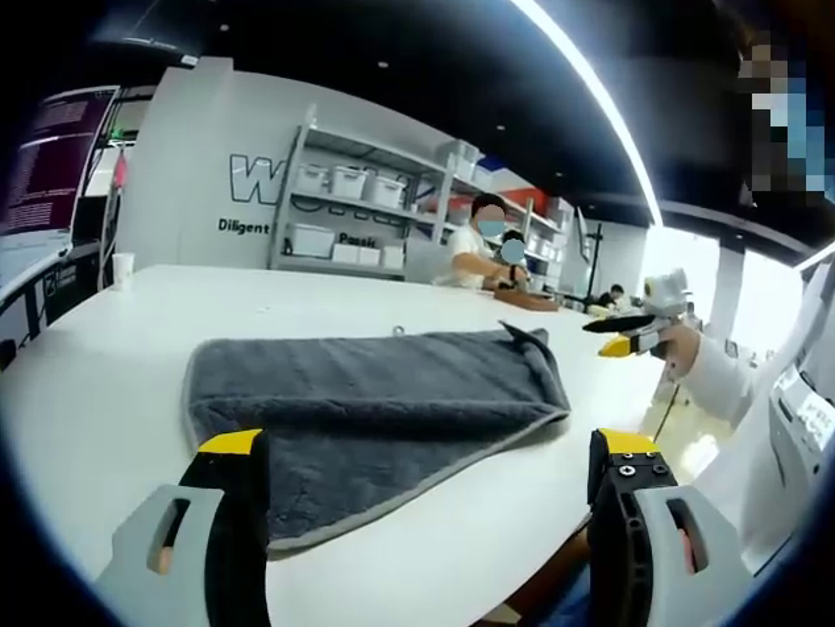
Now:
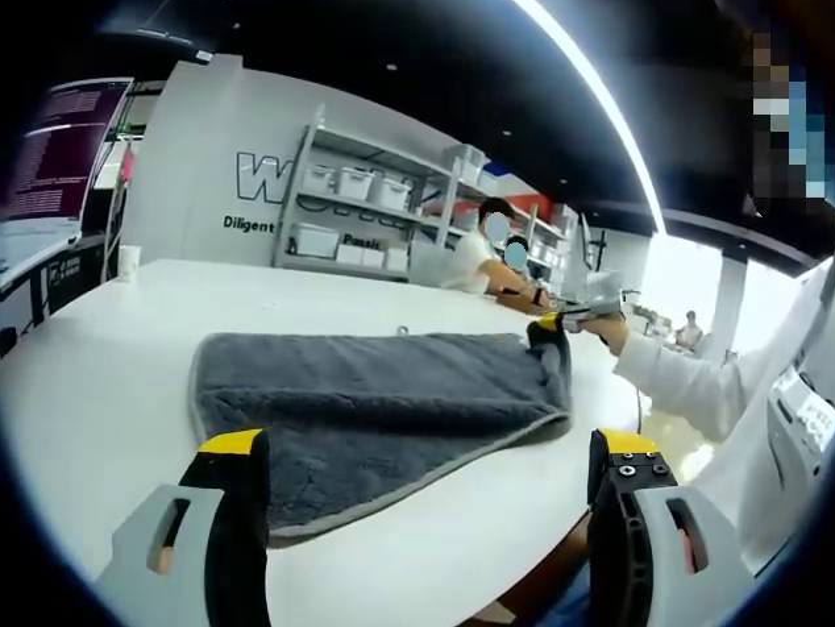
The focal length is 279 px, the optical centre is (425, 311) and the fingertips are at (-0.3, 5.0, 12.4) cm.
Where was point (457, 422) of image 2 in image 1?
[454, 426]
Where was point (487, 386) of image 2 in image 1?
[485, 386]
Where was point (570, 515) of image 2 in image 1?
[572, 518]
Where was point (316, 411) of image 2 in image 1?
[309, 419]
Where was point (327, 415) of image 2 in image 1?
[320, 422]
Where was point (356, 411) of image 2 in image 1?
[349, 418]
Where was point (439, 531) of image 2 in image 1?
[435, 540]
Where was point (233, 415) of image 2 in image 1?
[226, 425]
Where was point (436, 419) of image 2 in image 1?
[432, 424]
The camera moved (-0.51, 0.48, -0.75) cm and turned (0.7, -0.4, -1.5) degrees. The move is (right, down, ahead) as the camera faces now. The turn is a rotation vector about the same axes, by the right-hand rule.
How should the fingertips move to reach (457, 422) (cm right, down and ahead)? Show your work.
In image 1: (454, 426)
Lens distortion: small
Without the rotation = (454, 426) rotated by (-0.7, 0.4, 1.5) degrees = (453, 431)
Parallax in y = 431 - 422 = 9 px, too small to triangulate
Estimated depth ~ 25.2 cm
Right of the camera ~ 3.1 cm
Down from the camera ~ 10.7 cm
From the fingertips = (right, down, depth) - fingertips = (3.1, 10.7, 25.2) - (-0.3, 5.0, 12.4) = (3.4, 5.7, 12.8) cm
Between the fingers? no
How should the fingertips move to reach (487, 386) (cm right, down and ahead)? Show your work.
In image 1: (485, 386)
Lens distortion: small
Without the rotation = (485, 386) rotated by (-0.7, 0.4, 1.5) degrees = (485, 391)
Parallax in y = 391 - 386 = 5 px, too small to triangulate
Estimated depth ~ 37.1 cm
Right of the camera ~ 8.7 cm
Down from the camera ~ 10.5 cm
From the fingertips = (right, down, depth) - fingertips = (8.7, 10.5, 37.1) - (-0.3, 5.0, 12.4) = (9.0, 5.5, 24.7) cm
Between the fingers? no
